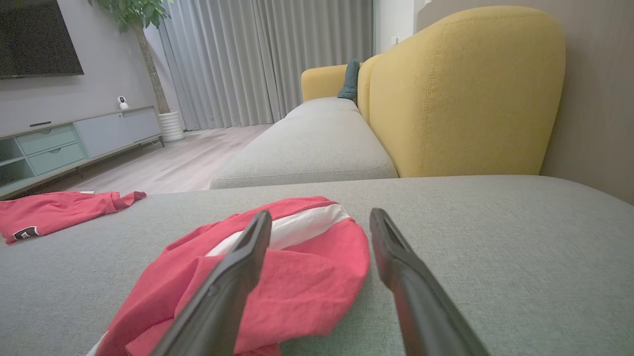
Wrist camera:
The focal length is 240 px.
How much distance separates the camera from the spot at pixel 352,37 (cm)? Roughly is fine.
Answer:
The camera is 332 centimetres from the spot at pixel 352,37.
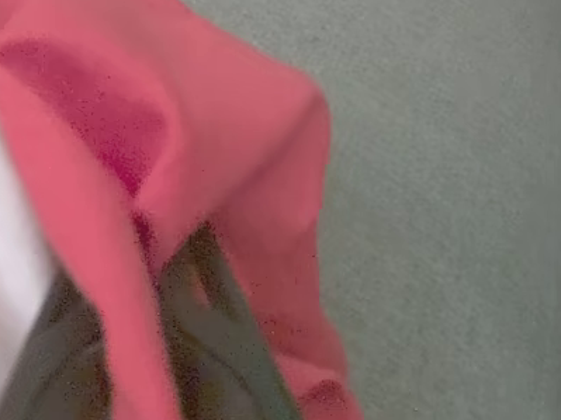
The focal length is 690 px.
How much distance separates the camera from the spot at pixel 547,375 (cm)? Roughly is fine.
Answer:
The camera is 23 centimetres from the spot at pixel 547,375.
